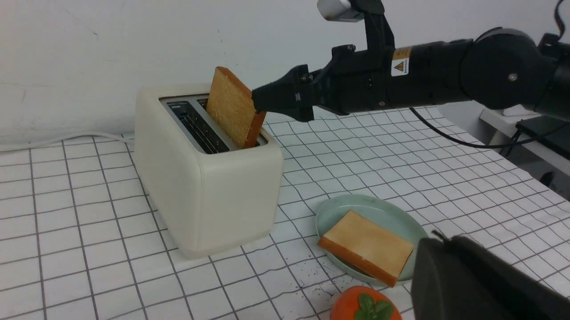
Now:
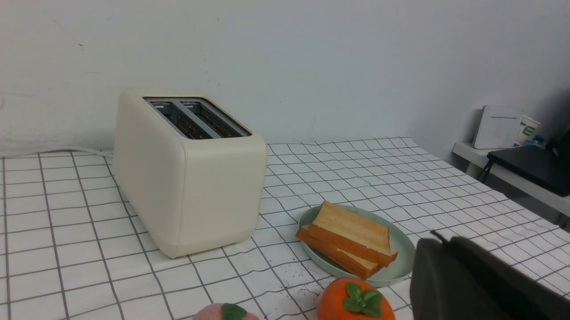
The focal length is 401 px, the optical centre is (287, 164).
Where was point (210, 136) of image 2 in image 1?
[226, 146]
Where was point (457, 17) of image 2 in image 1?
out of view
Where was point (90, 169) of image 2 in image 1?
[112, 157]
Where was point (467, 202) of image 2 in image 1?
[490, 183]
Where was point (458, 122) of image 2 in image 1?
hidden
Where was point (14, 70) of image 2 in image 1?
[32, 62]
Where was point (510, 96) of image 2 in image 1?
hidden
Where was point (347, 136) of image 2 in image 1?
hidden
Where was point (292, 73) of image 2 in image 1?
[313, 49]
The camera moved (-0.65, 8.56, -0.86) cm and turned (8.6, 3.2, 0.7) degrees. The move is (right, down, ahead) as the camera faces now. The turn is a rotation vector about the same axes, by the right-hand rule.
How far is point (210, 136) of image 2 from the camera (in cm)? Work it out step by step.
Same point in image 1: (226, 146)
Lens distortion: small
Without the rotation = (226, 146) rotated by (-8.6, -3.2, -0.7) degrees = (203, 207)
Shift in y = 207 - 136 = 71 px
Pixels from centre = 207 - 164 = 43 px
Depth = (focal length * move down - pixels from centre * move ahead) / shift = (401 * 8.56 - 43 * (-0.86)) / 71 = (3432.56 - (-36.98)) / 71 = 3469.54 / 71 = 48.9 cm
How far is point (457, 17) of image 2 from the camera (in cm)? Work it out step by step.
Same point in image 1: out of view, so can't triangulate
Estimated depth: about 99.6 cm
